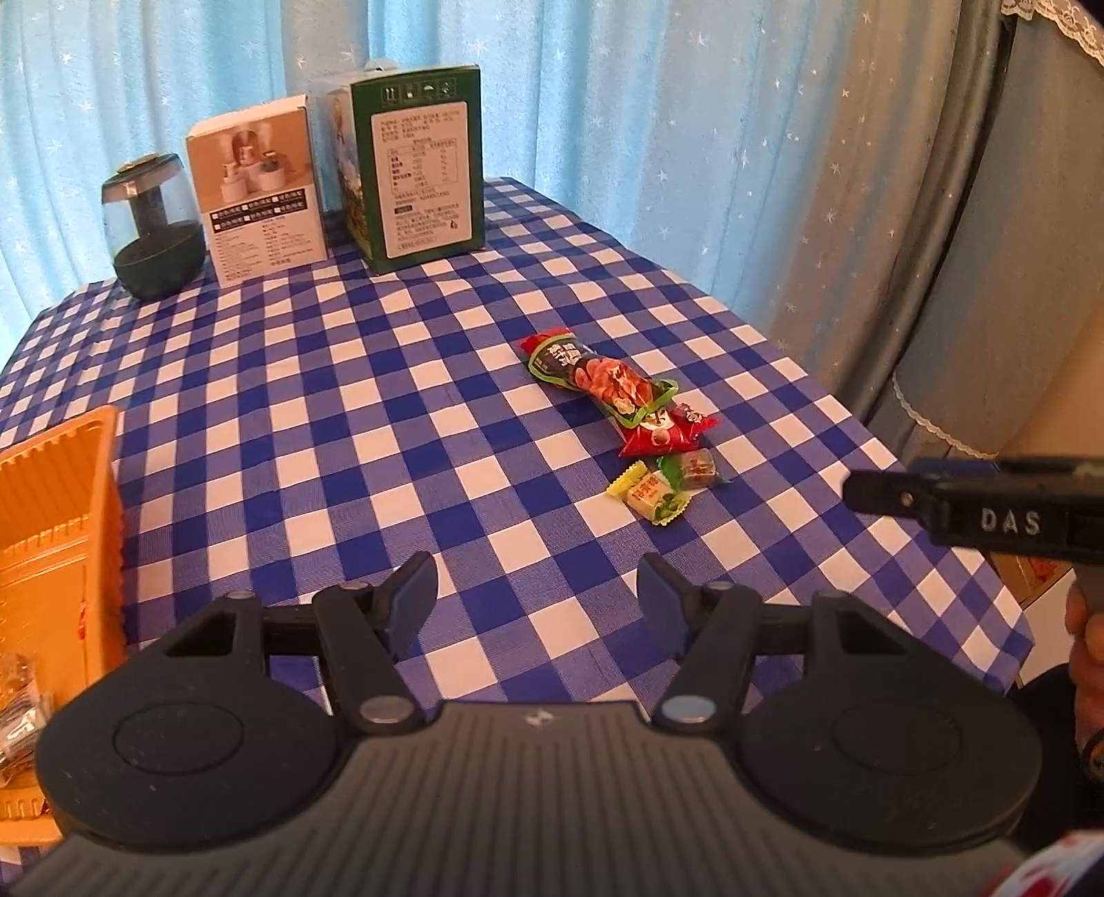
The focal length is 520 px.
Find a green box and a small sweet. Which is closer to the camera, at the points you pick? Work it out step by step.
Green box: pixel (408, 132), depth ~ 41.5 cm
Small sweet: pixel (646, 490), depth ~ 30.8 cm
Comparison: 30.8 < 41.5
Answer: small sweet
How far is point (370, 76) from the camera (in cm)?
38.4
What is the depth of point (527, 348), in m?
0.399
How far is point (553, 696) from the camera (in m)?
0.228
